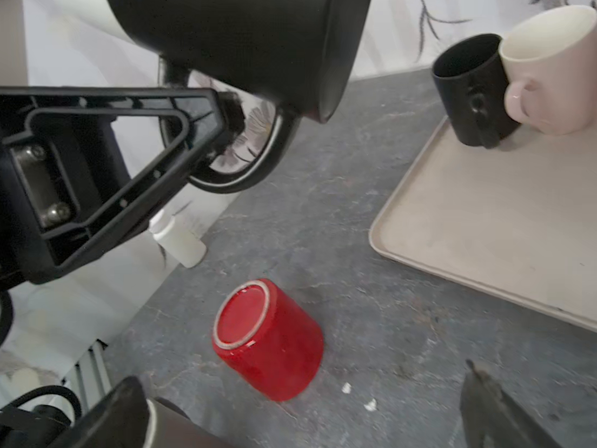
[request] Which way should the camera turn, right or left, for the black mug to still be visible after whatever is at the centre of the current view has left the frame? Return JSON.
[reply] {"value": "right"}
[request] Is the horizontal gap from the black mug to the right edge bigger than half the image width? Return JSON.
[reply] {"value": "no"}
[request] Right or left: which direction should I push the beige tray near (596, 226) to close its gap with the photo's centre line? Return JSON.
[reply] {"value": "left"}
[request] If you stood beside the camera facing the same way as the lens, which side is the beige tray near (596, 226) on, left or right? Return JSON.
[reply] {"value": "right"}
